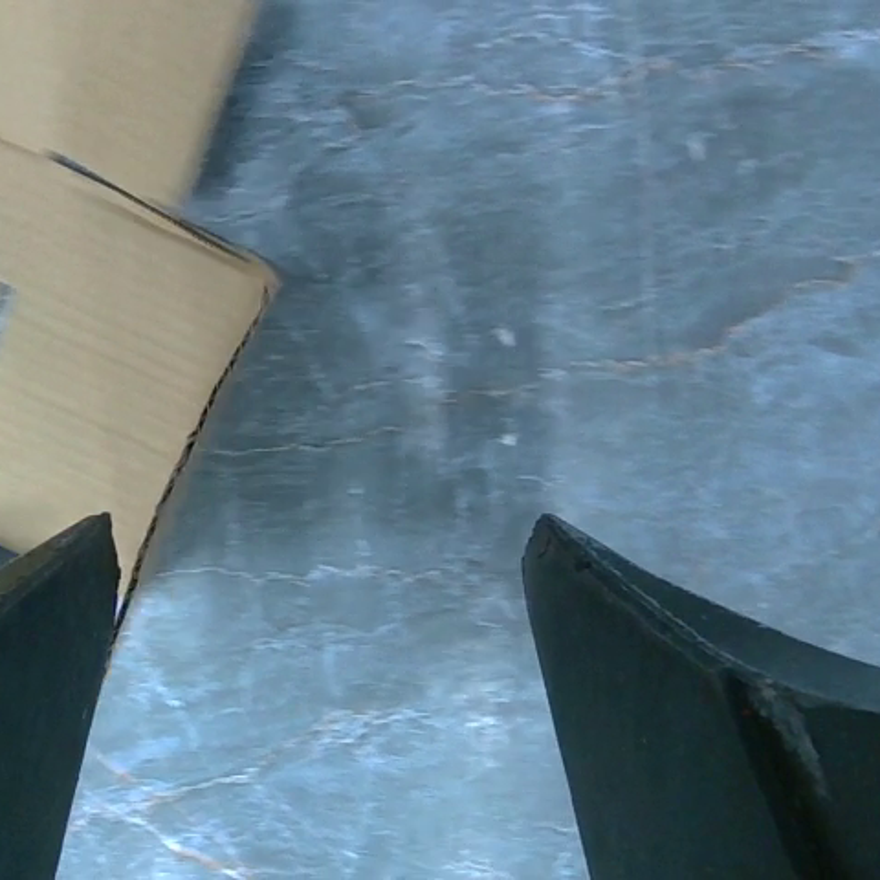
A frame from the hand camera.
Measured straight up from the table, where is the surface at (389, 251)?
About 0.000 m
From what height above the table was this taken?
About 0.184 m
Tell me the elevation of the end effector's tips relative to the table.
About 0.040 m
